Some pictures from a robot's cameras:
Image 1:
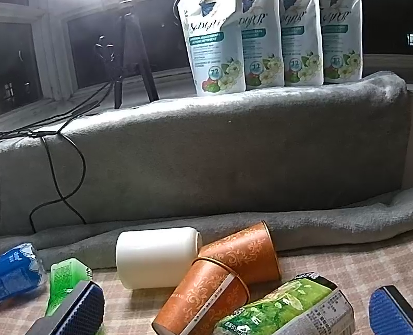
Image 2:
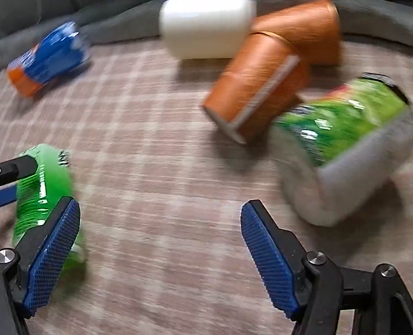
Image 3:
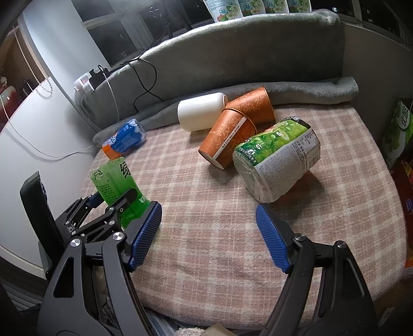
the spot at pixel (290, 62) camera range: 26.0cm
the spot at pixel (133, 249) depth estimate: 6.7cm
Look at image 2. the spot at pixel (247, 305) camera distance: 19.1cm
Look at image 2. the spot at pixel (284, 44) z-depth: 20.5cm
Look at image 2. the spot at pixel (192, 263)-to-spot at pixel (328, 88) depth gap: 3.9cm
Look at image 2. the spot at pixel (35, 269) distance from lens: 6.7cm
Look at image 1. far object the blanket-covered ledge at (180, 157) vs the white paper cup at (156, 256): the blanket-covered ledge
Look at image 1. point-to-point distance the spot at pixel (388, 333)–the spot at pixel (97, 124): 41.1cm
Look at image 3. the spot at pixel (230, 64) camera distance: 30.0cm
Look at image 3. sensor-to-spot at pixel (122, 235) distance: 7.1cm
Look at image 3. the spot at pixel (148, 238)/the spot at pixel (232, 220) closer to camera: the spot at pixel (148, 238)
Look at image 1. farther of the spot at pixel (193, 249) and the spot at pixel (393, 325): the spot at pixel (193, 249)
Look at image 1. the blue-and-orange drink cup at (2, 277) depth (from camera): 35.8cm
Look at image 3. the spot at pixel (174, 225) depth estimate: 23.4cm
